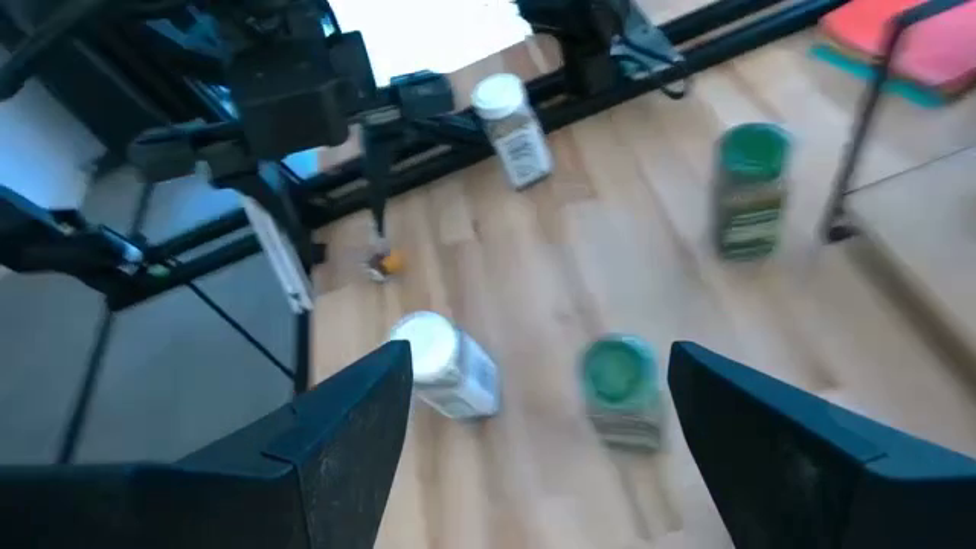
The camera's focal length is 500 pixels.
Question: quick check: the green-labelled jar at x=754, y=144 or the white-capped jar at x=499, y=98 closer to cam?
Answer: the green-labelled jar

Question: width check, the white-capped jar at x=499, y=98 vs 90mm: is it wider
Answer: no

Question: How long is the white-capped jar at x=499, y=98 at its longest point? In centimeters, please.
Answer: 11.1cm

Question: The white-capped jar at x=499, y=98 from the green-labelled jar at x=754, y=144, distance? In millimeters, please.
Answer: 209mm

